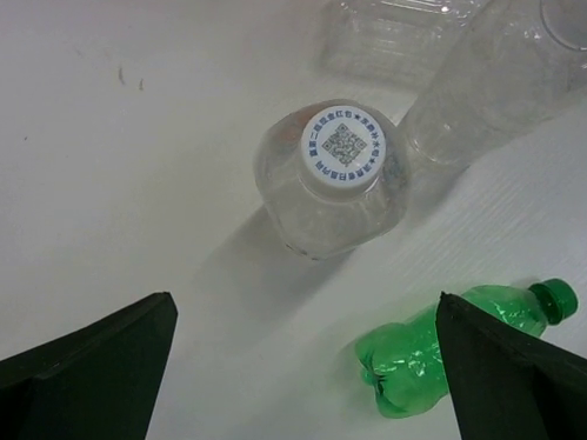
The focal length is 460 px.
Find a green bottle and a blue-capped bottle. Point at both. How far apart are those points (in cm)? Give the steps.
Green bottle: at (400, 353), depth ~ 29.5 cm
Blue-capped bottle: at (531, 53), depth ~ 17.9 cm
Difference across the image ~ 14.7 cm
Depth difference = 29.5 - 17.9 = 11.6 cm
Straight-line distance = sqrt(difference across the image**2 + depth difference**2) = sqrt(14.7**2 + 11.6**2) = 18.7 cm
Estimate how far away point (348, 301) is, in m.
0.342
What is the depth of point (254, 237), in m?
0.343
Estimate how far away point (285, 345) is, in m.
0.340
